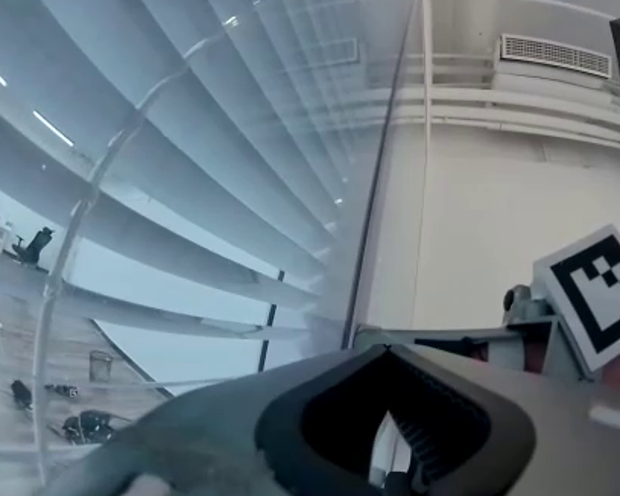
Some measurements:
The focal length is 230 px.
What's the camera's distance to point 515,267? about 111.0 cm
Work out how far point 490,233 is from the camera's viewpoint. about 123.3 cm
Tell me how far into the scene point 582,186 sits, measured from the camera. about 99.8 cm
what is distance of point 476,57 to the camera about 102.4 cm
how far away is point 487,95 from the camera in this shot about 100.0 cm
How far is point 512,280 from where the picture was taken? about 109.8 cm
I'd like the distance from the camera to point 517,175. about 125.9 cm
